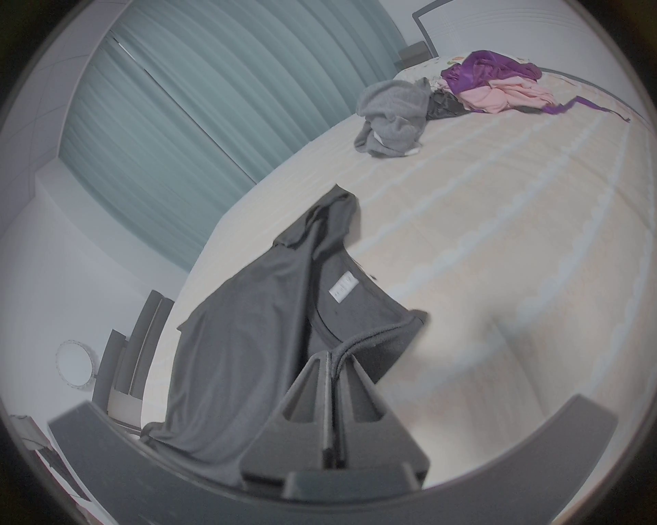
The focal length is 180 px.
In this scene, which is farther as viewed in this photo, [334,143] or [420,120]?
[334,143]

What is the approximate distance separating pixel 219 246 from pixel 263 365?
64.9cm

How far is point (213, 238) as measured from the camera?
96.8 cm

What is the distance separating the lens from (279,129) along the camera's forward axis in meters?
1.14

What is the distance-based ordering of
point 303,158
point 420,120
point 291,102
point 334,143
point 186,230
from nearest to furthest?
point 420,120 → point 334,143 → point 303,158 → point 291,102 → point 186,230

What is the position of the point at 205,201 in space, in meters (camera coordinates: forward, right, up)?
(1.446, -1.182, 0.596)

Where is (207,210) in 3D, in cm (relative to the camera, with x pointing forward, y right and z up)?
(151.9, -119.7, 52.0)

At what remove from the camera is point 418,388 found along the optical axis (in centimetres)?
9.8

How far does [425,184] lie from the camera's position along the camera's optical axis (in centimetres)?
20.4

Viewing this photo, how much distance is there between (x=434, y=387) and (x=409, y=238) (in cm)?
13.9

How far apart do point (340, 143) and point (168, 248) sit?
7.775ft

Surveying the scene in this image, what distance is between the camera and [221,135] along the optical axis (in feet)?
3.55

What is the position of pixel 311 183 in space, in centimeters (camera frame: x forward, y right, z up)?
(43.6, -4.3, 20.6)

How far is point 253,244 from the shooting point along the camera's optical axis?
0.42 metres

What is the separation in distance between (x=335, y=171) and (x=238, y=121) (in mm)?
1283

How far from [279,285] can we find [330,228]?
0.353ft

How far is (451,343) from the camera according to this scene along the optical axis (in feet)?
0.34

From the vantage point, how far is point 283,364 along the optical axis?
0.537 feet

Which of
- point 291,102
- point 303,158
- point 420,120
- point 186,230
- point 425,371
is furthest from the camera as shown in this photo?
point 186,230

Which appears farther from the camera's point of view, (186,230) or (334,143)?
(186,230)

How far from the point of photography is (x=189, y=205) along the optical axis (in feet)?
4.72

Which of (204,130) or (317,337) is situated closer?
(317,337)

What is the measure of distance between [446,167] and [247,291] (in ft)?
1.21
